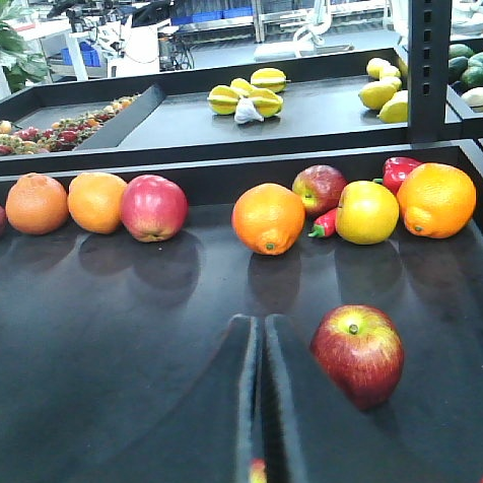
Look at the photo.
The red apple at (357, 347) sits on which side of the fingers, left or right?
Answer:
Right.
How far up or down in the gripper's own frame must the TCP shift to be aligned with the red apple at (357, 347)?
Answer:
Down: 15.7 centimeters.
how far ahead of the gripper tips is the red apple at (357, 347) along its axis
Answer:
Approximately 23.1 centimeters.
